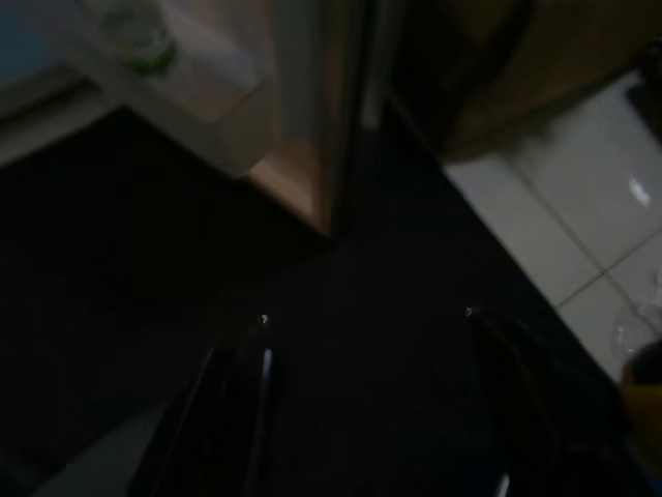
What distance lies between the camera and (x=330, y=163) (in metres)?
0.308

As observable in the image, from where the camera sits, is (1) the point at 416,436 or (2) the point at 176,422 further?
(1) the point at 416,436

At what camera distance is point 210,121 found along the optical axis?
0.247 metres

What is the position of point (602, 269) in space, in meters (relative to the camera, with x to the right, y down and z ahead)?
(0.335, 0.032, 0.506)

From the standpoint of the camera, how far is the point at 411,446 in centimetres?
43.0

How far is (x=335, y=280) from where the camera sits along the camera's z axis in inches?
18.48

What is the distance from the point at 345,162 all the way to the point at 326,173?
2.5cm

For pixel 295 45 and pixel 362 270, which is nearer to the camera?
pixel 295 45

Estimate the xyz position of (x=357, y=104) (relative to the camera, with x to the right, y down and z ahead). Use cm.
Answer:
(1.6, -8.3, 24.8)

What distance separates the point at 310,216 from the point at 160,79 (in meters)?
0.224

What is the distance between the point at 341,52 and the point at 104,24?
13.2cm

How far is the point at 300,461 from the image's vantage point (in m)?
0.422

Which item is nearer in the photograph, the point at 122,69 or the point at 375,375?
the point at 122,69

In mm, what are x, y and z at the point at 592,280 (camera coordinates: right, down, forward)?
(318, 44, 500)

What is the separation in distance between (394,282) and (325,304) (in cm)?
8.3

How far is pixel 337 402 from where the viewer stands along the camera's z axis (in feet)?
1.438

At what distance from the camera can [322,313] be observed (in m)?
0.460

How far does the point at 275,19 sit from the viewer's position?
186 mm

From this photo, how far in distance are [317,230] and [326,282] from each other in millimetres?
59

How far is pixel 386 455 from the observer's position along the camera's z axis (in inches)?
16.83

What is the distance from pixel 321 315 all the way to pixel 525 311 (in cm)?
24.0

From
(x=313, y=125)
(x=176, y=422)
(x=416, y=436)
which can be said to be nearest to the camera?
(x=176, y=422)

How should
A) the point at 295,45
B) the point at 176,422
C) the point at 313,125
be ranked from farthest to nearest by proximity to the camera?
the point at 313,125, the point at 295,45, the point at 176,422
